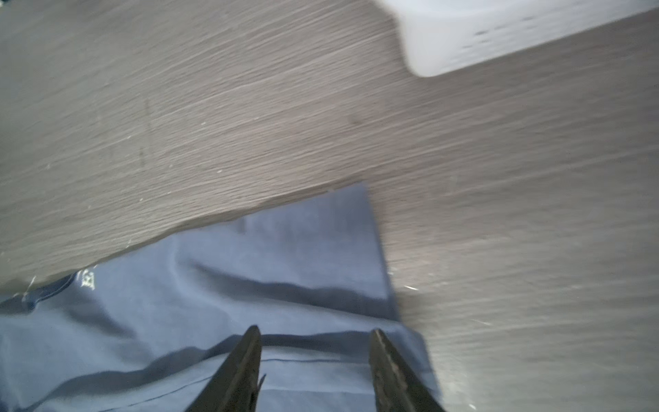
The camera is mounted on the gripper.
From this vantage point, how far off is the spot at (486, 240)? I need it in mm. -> 157 mm.
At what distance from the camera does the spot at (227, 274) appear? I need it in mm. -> 196 mm.
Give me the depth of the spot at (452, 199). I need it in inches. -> 6.4 in.
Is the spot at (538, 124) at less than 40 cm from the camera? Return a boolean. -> True
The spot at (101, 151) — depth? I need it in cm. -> 24.4 cm.
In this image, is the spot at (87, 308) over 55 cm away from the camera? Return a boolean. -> False
